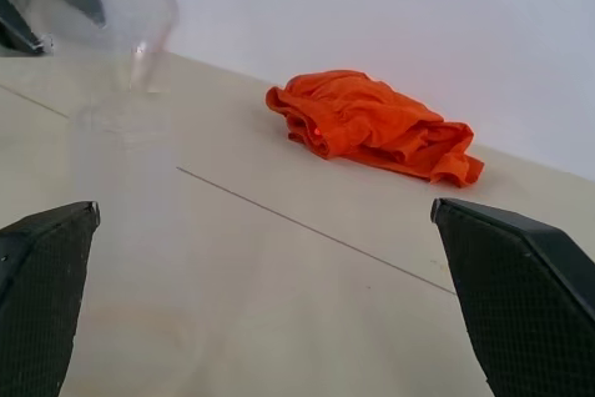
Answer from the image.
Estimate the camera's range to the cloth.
569 mm.
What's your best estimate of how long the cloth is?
252 mm.
